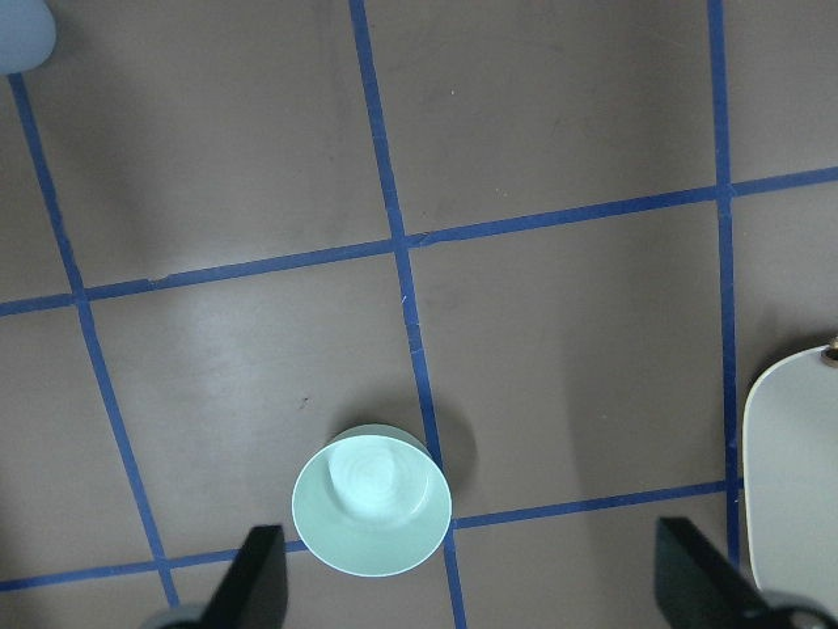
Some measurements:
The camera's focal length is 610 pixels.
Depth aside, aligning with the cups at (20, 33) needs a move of 25.4 centimeters to the left and 20.3 centimeters up.
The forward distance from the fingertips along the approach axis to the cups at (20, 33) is 22.5 centimeters.
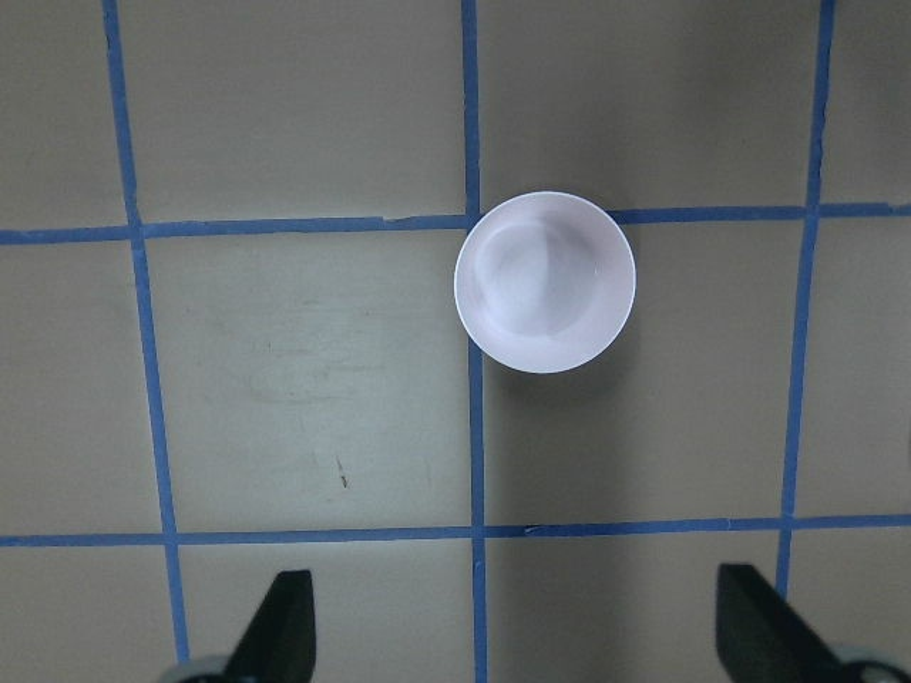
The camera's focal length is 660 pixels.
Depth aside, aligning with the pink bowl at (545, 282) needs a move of 4.7 centimeters to the right and 6.6 centimeters up.
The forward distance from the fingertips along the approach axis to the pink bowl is 32.2 centimeters.
